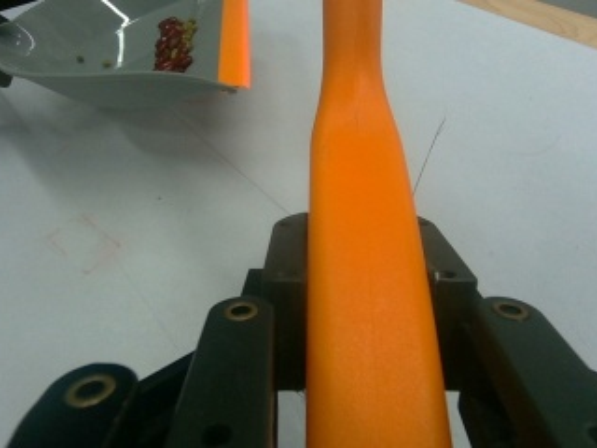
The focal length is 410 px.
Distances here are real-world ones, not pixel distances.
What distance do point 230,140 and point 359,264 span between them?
0.23 meters

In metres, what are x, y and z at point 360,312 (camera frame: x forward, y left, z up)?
(0.072, -0.011, -0.016)

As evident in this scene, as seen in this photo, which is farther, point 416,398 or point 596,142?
point 596,142

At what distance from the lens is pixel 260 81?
33.0 cm

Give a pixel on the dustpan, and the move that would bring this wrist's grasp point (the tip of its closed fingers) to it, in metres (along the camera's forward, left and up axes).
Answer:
[105, 47], offset (0.193, 0.156, 0.137)

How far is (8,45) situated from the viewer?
0.879 feet

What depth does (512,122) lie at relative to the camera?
278 millimetres

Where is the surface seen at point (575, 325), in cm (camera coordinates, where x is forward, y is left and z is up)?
(18.5, -13.1, -4.8)

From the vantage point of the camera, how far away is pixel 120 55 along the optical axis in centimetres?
30.3

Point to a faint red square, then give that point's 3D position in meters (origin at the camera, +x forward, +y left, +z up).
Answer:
(83, 245), at (0.238, 0.124, -0.012)

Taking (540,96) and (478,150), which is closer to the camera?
(478,150)

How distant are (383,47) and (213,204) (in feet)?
0.70

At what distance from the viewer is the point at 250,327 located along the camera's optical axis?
0.220 ft

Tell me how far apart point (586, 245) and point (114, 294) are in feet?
0.83

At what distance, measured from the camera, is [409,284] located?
2.90 inches

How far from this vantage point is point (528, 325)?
6.5 centimetres

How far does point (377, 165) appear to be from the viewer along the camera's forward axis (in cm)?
8.9

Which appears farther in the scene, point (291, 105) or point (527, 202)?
point (291, 105)
